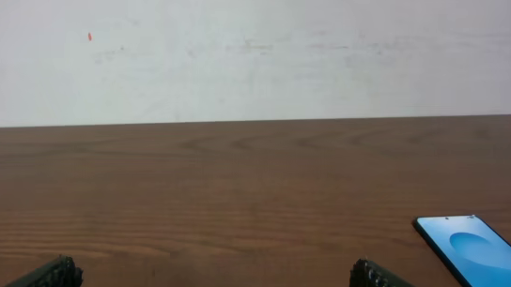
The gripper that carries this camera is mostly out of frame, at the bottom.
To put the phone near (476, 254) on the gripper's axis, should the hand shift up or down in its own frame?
Shift down.
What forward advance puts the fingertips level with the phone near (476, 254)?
The phone near (476, 254) is 6.3 in ahead.
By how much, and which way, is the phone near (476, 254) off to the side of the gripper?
10.2 in to the right.
